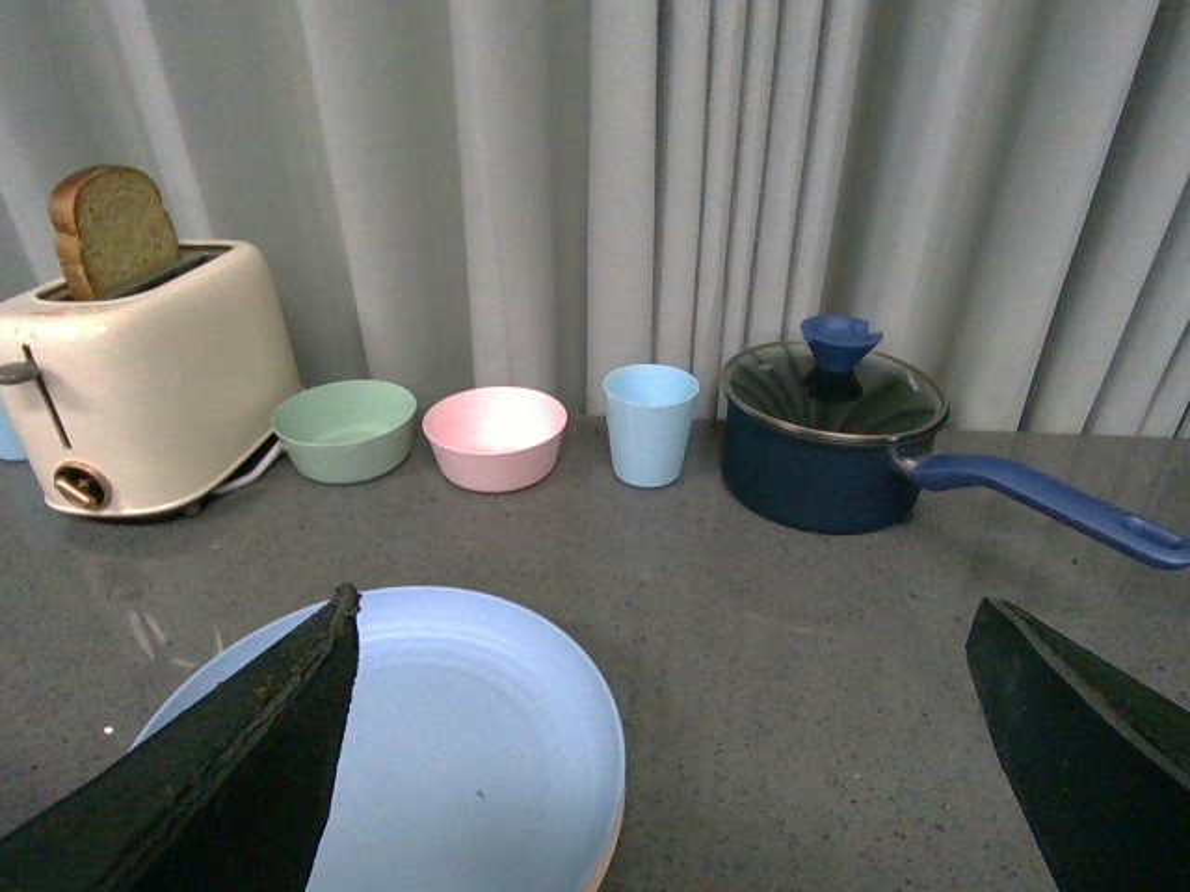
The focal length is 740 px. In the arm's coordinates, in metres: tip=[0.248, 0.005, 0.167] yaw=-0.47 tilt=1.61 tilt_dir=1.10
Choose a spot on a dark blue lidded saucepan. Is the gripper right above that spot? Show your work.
Dark blue lidded saucepan: at (835, 437)
Spot straight below the gripper: below the picture
Error right in the picture ≈ 0.146 m
Error up in the picture ≈ 0.367 m
Picture right, in the arm's axes = (cos(yaw), sin(yaw)) = (cos(-0.47), sin(-0.47)) = (0.892, -0.453)
Picture up, in the arm's axes = (-sin(yaw), cos(yaw)) = (0.453, 0.892)
Move = error right × picture right + error up × picture up = 0.146 × (0.892, -0.453) + 0.367 × (0.453, 0.892) = (0.296, 0.261) m
New position = tip + move = (0.248, 0.005) + (0.296, 0.261) = (0.544, 0.266) m
Distance to move = √(0.296² + 0.261²) = 0.395 m
Lined up (within 0.02 m)? 0.395 ≥ 0.02, so no
